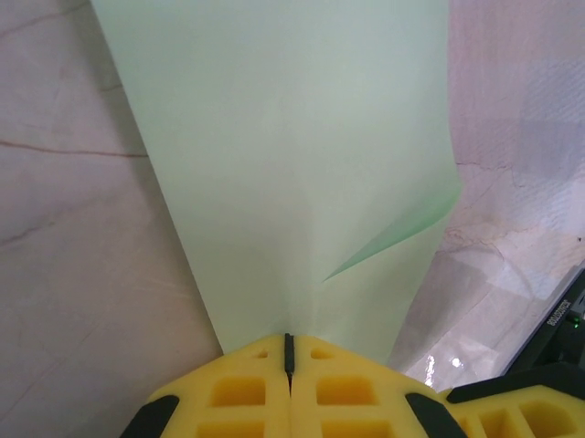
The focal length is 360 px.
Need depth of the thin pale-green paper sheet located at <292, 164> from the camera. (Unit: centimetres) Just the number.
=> 8.0
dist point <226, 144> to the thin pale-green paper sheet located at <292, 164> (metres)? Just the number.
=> 0.018
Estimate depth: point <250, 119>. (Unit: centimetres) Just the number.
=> 7.0
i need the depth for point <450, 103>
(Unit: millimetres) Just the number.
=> 115
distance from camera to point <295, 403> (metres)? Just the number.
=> 0.060
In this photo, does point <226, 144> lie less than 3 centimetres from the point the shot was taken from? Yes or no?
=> No
